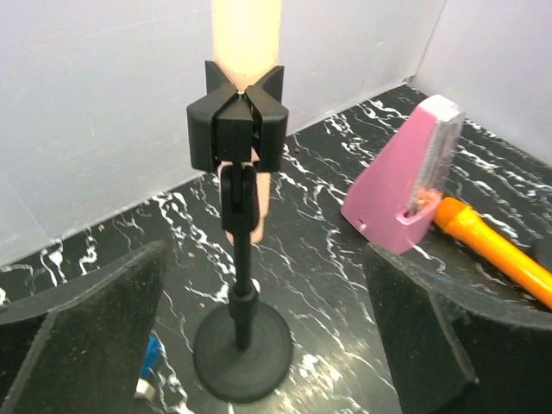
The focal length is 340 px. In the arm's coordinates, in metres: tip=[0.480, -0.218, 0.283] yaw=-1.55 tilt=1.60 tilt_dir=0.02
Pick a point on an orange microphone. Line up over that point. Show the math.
Orange microphone: at (457, 219)
Spot straight below the gripper: (249, 393)
Offset right in the image ≈ 0.272 m
Offset up in the image ≈ 0.207 m
Image right, in the arm's axes = (cos(yaw), sin(yaw)) = (cos(-1.55), sin(-1.55)) = (0.021, -1.000)
Image up, in the arm's axes = (-sin(yaw), cos(yaw)) = (1.000, 0.021)
Move = offset right × image right + offset up × image up = 0.272 × (0.021, -1.000) + 0.207 × (1.000, 0.021) = (0.213, -0.268) m
New position = tip + move = (0.480, -0.218) + (0.213, -0.268) = (0.693, -0.486) m
Length of the move = √(0.213² + (-0.268)²) = 0.342 m
Lined up already (within 0.02 m)? 0.342 ≥ 0.02, so no
